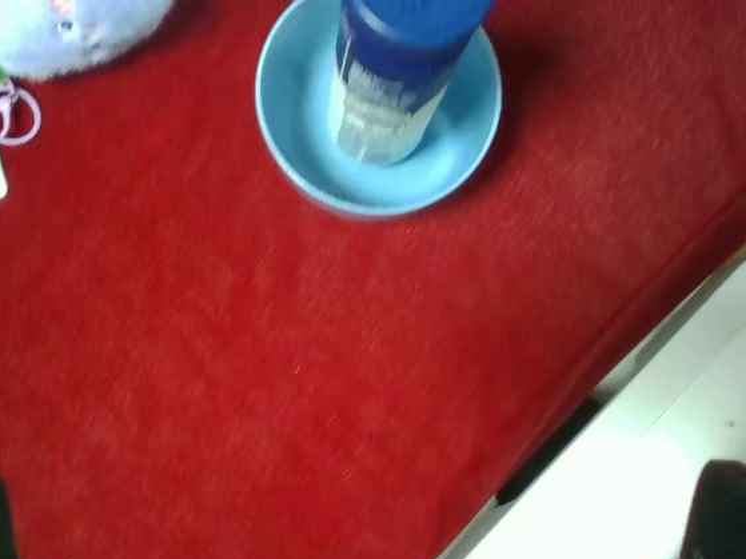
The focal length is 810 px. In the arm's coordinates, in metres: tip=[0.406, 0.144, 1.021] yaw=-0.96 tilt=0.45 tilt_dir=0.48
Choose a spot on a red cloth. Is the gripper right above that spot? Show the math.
Red cloth: pixel (246, 400)
Where the gripper would land: (295, 404)
Error right in the picture ≈ -0.026 m
Error up in the picture ≈ 0.001 m
Picture right, in the arm's axes = (cos(yaw), sin(yaw)) = (cos(-0.96), sin(-0.96)) = (0.574, -0.819)
Picture up, in the arm's axes = (-sin(yaw), cos(yaw)) = (0.819, 0.574)
Move = error right × picture right + error up × picture up = -0.026 × (0.574, -0.819) + 0.001 × (0.819, 0.574) = (-0.014, 0.022) m
Goal = tip + move = (0.406, 0.144) + (-0.014, 0.022) = (0.392, 0.166) m
Length of the move = √((-0.014)² + 0.022²) = 0.026 m
Lined up (within 0.02 m)? 0.026 ≥ 0.02, so no
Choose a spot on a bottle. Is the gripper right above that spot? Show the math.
Bottle: pixel (401, 47)
Where the gripper would land: (295, 404)
Error right in the picture ≈ 0.030 m
Error up in the picture ≈ 0.123 m
Picture right, in the arm's axes = (cos(yaw), sin(yaw)) = (cos(-0.96), sin(-0.96)) = (0.574, -0.819)
Picture up, in the arm's axes = (-sin(yaw), cos(yaw)) = (0.819, 0.574)
Move = error right × picture right + error up × picture up = 0.030 × (0.574, -0.819) + 0.123 × (0.819, 0.574) = (0.118, 0.046) m
Goal = tip + move = (0.406, 0.144) + (0.118, 0.046) = (0.524, 0.190) m
Length of the move = √(0.118² + 0.046²) = 0.127 m
Lined up (within 0.02 m)? 0.127 ≥ 0.02, so no
